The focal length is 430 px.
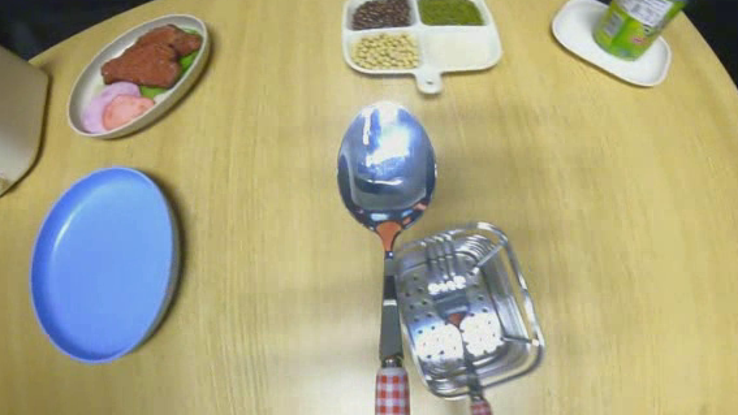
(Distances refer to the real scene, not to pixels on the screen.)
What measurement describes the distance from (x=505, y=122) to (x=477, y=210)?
0.102m

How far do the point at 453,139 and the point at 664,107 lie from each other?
23.7cm

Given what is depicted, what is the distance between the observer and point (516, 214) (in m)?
0.340

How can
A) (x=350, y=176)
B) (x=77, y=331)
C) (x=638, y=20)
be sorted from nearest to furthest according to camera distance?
(x=350, y=176), (x=638, y=20), (x=77, y=331)

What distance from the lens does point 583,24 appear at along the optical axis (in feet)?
1.322

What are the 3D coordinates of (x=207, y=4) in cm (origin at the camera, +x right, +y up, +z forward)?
(-22.4, 34.3, 50.9)

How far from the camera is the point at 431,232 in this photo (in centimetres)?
34.4

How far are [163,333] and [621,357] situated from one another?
0.409 metres

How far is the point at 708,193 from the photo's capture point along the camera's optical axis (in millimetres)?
323

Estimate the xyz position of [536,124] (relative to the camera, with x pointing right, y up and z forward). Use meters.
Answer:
(0.150, 0.094, 0.367)

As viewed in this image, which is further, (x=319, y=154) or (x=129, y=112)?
(x=129, y=112)

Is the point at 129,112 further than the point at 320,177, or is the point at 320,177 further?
the point at 129,112

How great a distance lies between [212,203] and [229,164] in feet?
0.151

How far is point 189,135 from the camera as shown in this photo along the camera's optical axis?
0.419 metres

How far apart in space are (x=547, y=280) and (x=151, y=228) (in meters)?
0.359

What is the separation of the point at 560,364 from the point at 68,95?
713 millimetres

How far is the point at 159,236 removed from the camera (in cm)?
37.0

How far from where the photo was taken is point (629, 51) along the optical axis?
36.8 cm

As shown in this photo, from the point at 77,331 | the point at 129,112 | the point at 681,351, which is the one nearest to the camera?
the point at 681,351

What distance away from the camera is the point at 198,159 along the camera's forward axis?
406 mm

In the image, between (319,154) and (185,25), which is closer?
(319,154)

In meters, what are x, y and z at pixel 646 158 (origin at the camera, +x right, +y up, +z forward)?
(0.256, 0.069, 0.343)

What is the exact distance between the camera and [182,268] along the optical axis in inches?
14.44
